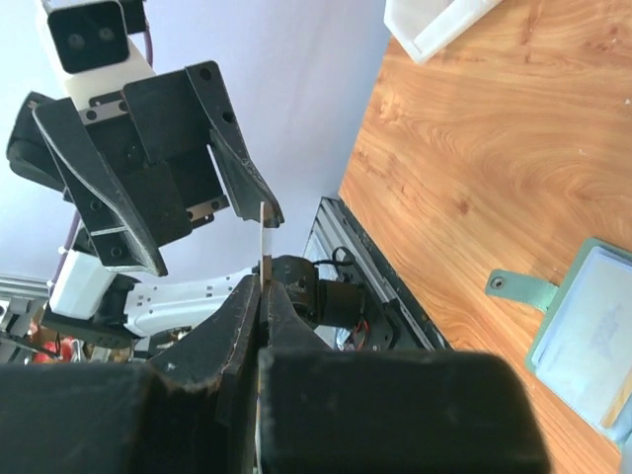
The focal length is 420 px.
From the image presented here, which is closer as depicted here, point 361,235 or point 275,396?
point 275,396

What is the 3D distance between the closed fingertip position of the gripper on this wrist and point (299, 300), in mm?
373

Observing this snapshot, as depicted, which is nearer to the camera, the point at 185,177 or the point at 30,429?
the point at 30,429

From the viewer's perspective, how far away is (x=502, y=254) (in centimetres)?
37.3

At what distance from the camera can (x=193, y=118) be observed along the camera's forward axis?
0.266m

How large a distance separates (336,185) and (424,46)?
383mm

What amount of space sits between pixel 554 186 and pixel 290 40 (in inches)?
20.01

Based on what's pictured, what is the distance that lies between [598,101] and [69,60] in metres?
0.353

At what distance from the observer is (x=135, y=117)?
249mm

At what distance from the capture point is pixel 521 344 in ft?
1.109

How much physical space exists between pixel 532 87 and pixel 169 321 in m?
0.458

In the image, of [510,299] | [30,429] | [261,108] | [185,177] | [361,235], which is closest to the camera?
[30,429]

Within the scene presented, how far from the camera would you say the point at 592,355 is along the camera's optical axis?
0.269 metres

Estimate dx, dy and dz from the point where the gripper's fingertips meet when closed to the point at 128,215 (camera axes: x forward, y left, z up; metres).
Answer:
(0.054, 0.074, 0.028)

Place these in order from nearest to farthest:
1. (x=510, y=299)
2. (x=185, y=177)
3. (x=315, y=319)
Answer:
(x=185, y=177)
(x=510, y=299)
(x=315, y=319)

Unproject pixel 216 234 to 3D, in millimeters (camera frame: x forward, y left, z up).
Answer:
(826, 198, 5)

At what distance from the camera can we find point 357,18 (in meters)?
0.698

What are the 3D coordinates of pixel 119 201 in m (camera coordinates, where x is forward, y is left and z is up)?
(0.207, 0.100, 0.018)

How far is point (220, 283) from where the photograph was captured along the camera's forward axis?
532mm

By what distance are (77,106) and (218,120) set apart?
8.6cm

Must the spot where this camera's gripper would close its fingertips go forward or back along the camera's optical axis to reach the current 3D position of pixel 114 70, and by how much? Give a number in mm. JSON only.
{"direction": "forward", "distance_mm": 106}

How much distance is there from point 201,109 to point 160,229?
82 millimetres

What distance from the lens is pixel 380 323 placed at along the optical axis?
20.80 inches

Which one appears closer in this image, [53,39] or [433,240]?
[53,39]

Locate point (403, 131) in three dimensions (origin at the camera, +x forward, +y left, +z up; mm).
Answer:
(579, -116, 141)

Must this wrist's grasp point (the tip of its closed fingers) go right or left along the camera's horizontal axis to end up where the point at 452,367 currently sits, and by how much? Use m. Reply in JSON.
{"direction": "right", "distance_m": 0.030}

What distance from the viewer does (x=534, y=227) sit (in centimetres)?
34.6
